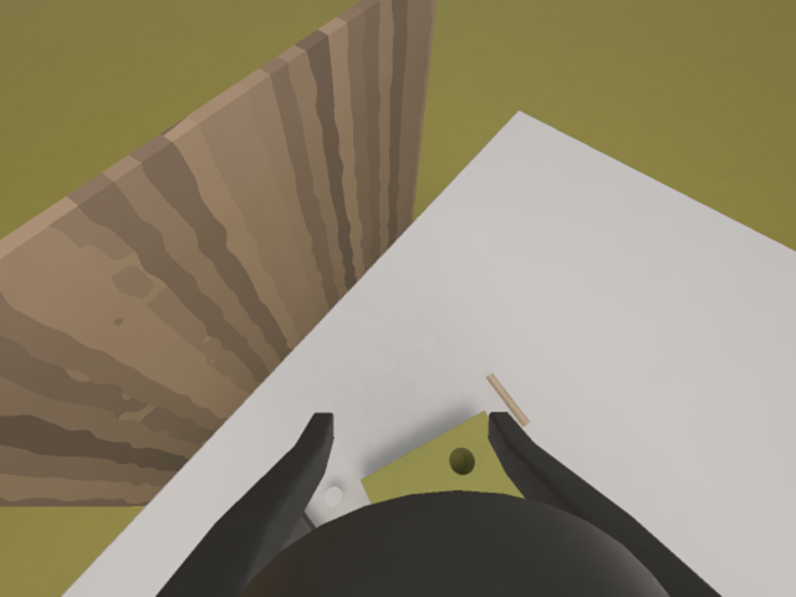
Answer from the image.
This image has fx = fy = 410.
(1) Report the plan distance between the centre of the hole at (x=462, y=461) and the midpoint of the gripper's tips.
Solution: About 2.9 inches.
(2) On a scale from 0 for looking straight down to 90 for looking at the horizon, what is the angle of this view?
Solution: About 27 degrees.
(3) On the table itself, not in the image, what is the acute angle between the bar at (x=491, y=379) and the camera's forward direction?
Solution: About 37 degrees.
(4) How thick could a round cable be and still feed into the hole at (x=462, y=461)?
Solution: About 1.1 inches.
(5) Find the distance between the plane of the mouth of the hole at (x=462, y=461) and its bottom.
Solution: About 1.8 inches.
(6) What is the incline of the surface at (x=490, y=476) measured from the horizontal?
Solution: About 0 degrees.
